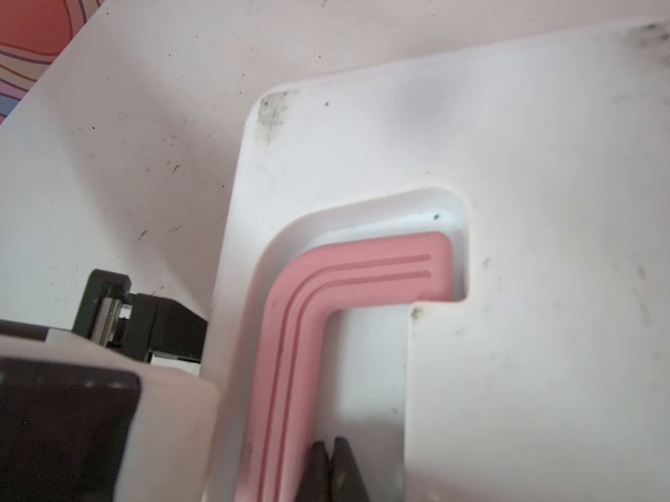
Tell me the distance from the viewpoint to the point at (x=355, y=424). Give it in cm. -> Approximately 9.7 centimetres
The point at (x=81, y=439) or the point at (x=592, y=10), which one's closer? -> The point at (x=81, y=439)
Could you estimate how far the point at (x=305, y=336) is from the camera (cm)? -> Approximately 10.2 centimetres
How far from the point at (x=240, y=447) is the point at (x=419, y=406) (cm)? -> Approximately 5.3 centimetres
Distance of the point at (x=419, y=406) from camera < 20 centimetres? -> Yep
Find the depth of the point at (x=579, y=142). Give it in cm. -> Approximately 9.2 centimetres
